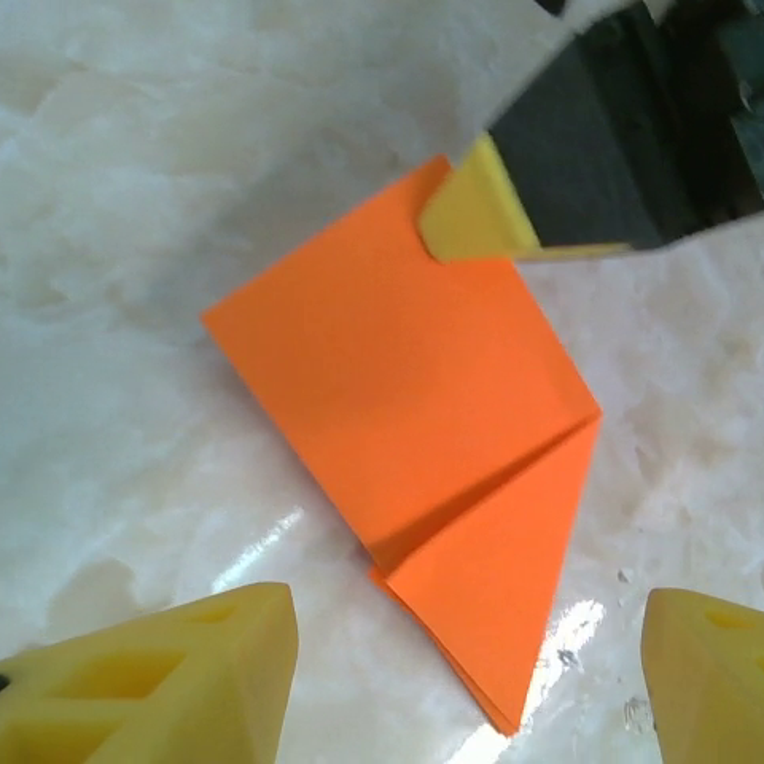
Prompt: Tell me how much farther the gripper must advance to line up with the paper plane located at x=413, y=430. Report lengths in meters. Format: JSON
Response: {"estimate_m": 0.106}

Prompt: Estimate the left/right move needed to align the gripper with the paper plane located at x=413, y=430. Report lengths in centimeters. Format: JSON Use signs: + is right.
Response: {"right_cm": -1.9}

